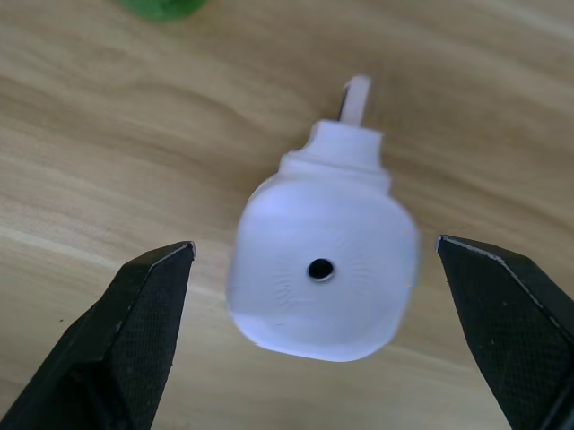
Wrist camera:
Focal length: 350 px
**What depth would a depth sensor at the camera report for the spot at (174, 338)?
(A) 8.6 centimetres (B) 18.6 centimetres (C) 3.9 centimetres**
A

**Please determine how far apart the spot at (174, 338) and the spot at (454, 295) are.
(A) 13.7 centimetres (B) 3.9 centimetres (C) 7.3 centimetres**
C

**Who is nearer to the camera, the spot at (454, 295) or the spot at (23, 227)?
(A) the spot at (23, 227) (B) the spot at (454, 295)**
B

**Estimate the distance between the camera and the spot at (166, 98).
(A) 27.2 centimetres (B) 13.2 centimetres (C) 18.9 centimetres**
B

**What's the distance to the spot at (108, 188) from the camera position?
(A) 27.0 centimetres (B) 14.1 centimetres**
B

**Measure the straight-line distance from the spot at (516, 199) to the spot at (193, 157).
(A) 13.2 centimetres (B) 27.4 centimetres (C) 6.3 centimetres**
A

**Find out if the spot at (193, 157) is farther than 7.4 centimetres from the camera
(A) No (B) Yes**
B

